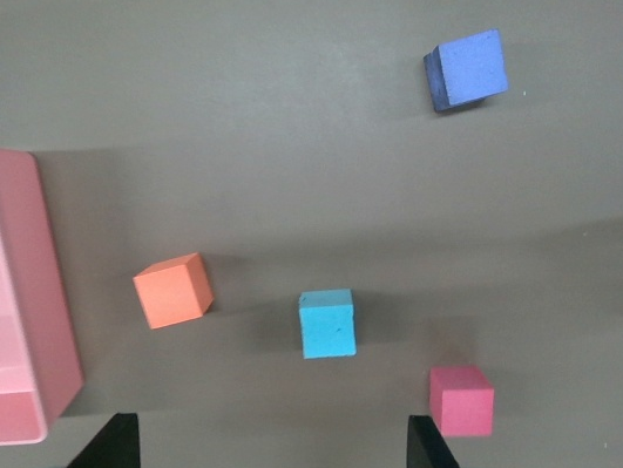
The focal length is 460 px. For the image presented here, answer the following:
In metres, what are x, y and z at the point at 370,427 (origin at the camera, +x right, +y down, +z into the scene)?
(0.076, 0.253, 0.581)

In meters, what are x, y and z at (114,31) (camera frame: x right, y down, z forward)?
(-0.215, -0.221, 0.498)

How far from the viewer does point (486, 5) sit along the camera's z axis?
0.491 metres

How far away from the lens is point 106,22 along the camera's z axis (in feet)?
1.628

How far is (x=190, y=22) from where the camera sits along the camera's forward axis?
0.496 meters

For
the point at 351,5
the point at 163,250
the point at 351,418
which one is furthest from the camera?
the point at 351,418

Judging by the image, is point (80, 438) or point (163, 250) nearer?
point (163, 250)

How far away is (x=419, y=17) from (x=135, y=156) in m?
0.348

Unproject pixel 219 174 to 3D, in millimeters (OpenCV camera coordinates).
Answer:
(-105, -68, 525)

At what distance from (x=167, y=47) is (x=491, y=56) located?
1.104ft

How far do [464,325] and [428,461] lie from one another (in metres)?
0.466

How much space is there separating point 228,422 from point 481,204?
0.418 metres

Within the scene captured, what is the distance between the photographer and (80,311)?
55.6 cm

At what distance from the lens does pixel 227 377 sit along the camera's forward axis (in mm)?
570

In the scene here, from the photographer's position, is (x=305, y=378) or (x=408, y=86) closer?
(x=408, y=86)

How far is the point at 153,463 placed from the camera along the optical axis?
59.4cm

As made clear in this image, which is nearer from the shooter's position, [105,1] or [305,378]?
[105,1]

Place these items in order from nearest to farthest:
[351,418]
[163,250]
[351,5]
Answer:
[351,5], [163,250], [351,418]

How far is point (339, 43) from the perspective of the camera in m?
0.499

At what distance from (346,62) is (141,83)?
22.8cm

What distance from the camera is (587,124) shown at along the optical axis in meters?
0.512

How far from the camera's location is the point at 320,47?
0.500 m

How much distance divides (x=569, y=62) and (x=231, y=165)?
0.386m
